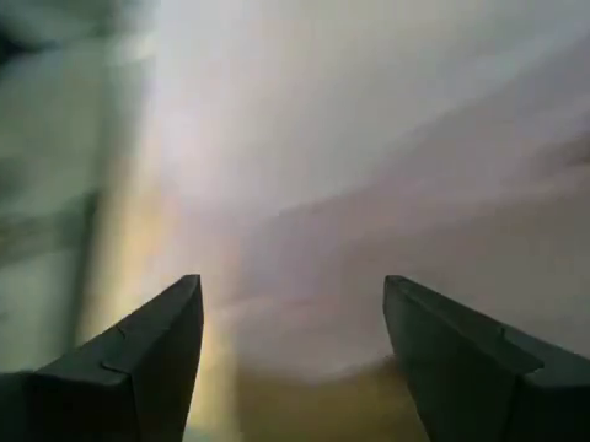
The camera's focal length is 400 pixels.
Point (413, 311) — depth?
Answer: Around 3.5 inches.
How far is point (118, 364) located from point (177, 340)?
Answer: Around 0.8 inches.
Estimate the camera's range to point (177, 340).
Answer: Around 3.1 inches.
Estimate depth: point (475, 345).
Answer: Around 2.7 inches.
How far is point (449, 394) from me, looking through this camera?
Answer: Around 3.0 inches.
